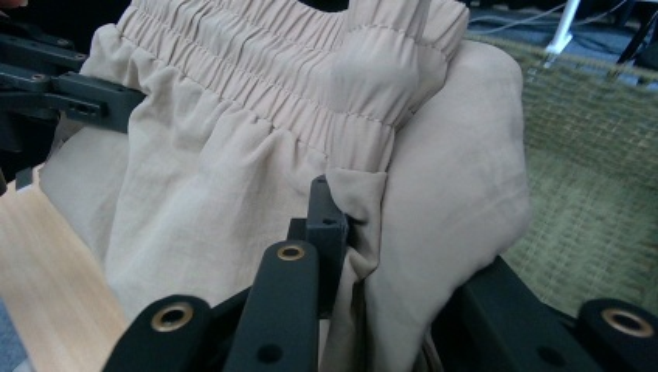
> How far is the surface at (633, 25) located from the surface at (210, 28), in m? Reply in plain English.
Somewhere around 2.271 m.
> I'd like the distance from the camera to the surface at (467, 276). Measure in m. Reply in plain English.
It's roughly 0.064 m from the lens.
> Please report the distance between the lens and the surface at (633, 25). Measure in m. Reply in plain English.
Its depth is about 1.653 m.
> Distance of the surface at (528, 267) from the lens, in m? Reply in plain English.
About 0.306 m.
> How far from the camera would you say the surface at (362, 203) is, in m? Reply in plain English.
It's roughly 0.074 m from the lens.
